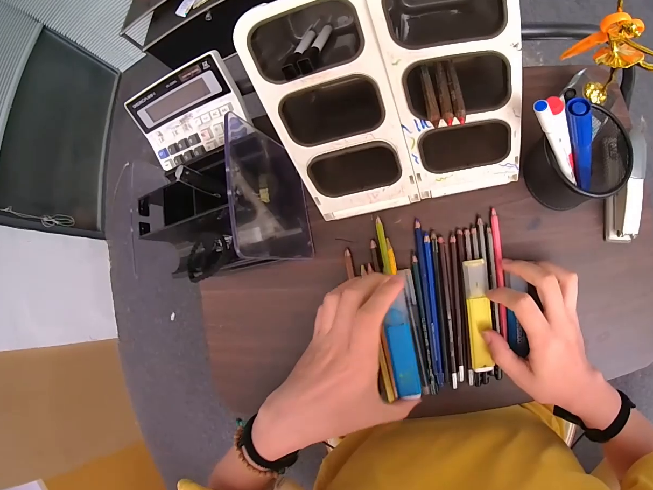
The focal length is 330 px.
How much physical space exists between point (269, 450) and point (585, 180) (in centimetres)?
41.2

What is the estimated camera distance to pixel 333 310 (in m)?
0.281

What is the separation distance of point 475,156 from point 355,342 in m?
0.203

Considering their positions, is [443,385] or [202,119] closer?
[443,385]

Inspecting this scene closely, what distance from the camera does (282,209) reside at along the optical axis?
1.323 ft

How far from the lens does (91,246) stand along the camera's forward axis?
5.702ft

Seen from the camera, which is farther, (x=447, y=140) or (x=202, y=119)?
(x=202, y=119)

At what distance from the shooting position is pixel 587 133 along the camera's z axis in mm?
196

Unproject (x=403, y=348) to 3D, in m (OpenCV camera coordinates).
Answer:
(0.069, 0.097, 0.295)

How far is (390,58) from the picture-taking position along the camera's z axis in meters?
0.210

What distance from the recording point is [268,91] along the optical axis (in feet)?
0.803

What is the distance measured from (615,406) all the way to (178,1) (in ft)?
5.976

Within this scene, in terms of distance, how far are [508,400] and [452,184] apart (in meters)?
0.251

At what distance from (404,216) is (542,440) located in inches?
11.90

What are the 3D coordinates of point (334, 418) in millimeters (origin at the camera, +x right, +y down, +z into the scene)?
(0, 149, 260)

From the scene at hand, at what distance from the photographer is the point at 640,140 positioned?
0.213 metres

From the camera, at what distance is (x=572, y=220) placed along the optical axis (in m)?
0.290

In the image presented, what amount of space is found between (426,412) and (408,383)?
7.2 centimetres

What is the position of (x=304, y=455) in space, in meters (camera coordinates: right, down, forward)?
(-0.058, 0.369, 0.501)

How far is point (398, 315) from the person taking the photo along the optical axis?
0.297 metres
